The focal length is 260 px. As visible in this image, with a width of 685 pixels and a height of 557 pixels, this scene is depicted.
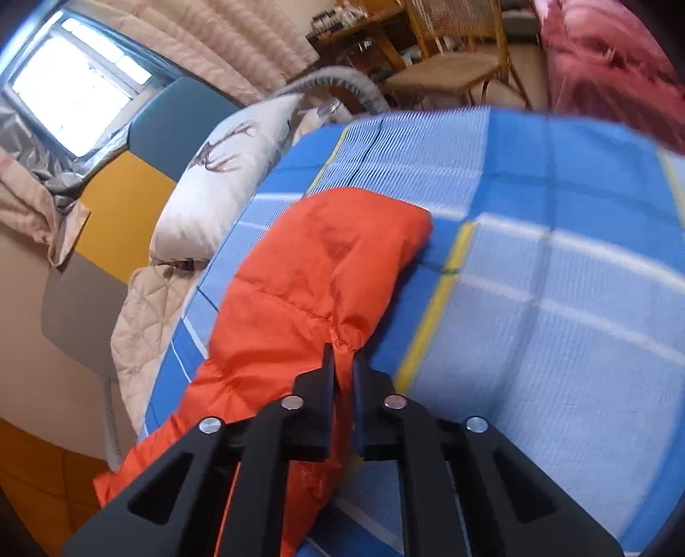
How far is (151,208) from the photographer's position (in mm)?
674

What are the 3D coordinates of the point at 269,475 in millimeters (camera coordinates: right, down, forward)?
(-16, 40, 46)

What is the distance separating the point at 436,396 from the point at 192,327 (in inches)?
9.46

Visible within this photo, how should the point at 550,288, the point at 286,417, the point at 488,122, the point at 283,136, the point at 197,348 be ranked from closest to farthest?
the point at 286,417
the point at 550,288
the point at 488,122
the point at 197,348
the point at 283,136

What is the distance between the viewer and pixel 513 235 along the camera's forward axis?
10.8cm

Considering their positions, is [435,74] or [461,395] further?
[435,74]

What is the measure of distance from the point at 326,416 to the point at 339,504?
0.255ft

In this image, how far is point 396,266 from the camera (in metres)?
0.120

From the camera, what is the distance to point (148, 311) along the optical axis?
22.80 inches

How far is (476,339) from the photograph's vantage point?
100mm

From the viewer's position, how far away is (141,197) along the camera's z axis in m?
0.646

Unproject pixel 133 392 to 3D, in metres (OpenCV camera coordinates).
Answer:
(-0.549, 0.269, 0.490)

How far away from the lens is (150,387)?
0.490 m

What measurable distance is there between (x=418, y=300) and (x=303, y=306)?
57mm

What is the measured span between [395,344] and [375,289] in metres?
0.028

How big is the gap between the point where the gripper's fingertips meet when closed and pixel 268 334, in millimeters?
43

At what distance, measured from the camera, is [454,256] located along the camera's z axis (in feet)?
0.404

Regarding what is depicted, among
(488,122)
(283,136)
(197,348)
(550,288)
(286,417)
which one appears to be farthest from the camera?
(283,136)

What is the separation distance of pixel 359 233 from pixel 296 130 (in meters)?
0.637

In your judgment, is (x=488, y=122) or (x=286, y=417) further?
(x=488, y=122)

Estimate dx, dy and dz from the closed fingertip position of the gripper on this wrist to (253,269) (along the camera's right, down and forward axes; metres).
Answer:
(-0.055, -0.049, 0.024)

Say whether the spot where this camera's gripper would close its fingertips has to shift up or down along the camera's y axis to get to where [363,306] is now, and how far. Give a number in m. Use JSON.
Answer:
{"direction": "up", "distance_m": 0.029}

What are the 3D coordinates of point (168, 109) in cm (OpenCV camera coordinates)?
(-64.9, -66.8, 64.8)

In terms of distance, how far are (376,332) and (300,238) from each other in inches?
2.62

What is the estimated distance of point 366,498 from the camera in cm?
9.7

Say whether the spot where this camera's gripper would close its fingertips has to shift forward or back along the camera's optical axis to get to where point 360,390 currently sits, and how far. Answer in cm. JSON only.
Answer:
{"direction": "back", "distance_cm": 4.8}
